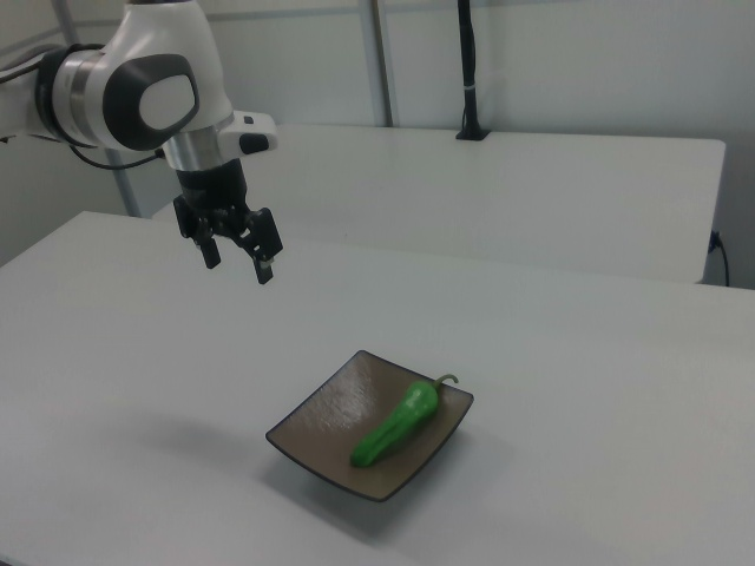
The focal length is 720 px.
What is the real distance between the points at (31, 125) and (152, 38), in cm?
15.5
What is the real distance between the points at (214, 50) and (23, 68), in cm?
19.0
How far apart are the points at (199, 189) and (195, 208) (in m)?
0.030
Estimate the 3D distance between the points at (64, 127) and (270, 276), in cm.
29.9
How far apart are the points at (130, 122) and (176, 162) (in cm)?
12.4
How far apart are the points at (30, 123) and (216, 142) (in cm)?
18.7
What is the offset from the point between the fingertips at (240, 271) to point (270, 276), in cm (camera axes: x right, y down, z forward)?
4.5, 0.6, -3.2
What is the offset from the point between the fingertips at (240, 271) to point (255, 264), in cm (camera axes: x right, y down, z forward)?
2.8, -0.8, -4.8
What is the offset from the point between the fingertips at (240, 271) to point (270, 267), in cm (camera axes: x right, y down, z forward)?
4.6, -0.5, -3.7
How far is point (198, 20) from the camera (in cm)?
74.2
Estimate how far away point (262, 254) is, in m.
0.869
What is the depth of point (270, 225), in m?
0.863
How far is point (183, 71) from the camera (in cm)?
71.7
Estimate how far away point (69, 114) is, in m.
0.701
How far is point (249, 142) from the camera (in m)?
0.812
